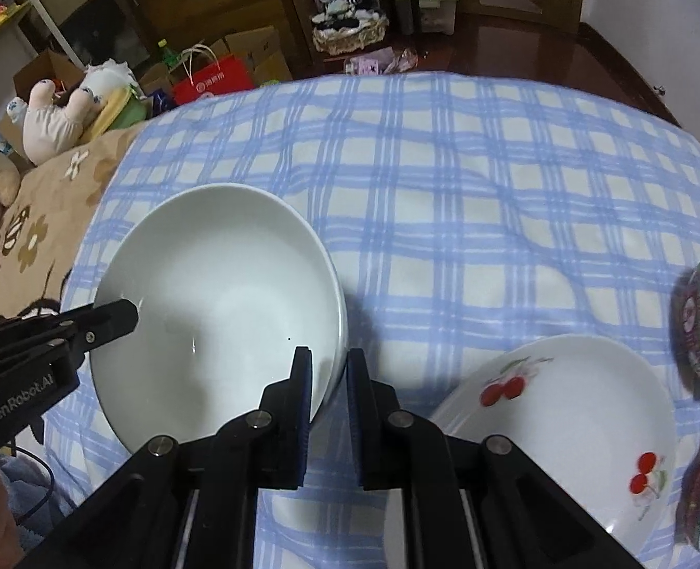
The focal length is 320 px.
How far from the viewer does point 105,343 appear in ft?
0.428

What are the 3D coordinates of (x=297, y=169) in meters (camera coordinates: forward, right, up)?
(0.270, -0.046, 0.102)

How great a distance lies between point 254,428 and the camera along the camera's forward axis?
0.072 metres

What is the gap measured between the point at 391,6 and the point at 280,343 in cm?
150.3

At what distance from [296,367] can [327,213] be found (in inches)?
6.27

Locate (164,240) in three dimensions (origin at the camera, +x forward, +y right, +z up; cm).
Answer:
(15.0, -9.9, 2.3)

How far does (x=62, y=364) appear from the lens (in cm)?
7.5

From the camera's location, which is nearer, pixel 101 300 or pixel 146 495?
pixel 146 495

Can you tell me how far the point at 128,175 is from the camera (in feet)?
1.078

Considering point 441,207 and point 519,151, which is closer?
point 441,207

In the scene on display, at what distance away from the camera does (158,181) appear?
0.315 m

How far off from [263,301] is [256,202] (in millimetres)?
56

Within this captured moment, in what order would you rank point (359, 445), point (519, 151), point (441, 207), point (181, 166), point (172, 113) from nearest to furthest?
point (359, 445) < point (441, 207) < point (519, 151) < point (181, 166) < point (172, 113)

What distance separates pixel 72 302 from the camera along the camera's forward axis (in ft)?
0.860

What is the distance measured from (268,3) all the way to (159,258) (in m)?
1.280

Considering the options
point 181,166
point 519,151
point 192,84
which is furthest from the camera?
point 192,84

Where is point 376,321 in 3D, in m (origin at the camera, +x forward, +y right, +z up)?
(0.203, 0.017, -0.024)

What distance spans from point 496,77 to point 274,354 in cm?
130.1

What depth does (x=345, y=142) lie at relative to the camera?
268 millimetres

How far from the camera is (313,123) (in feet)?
0.935

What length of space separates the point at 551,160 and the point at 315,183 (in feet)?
0.707

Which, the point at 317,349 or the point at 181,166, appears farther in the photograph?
the point at 181,166

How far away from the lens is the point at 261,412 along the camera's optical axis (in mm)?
79
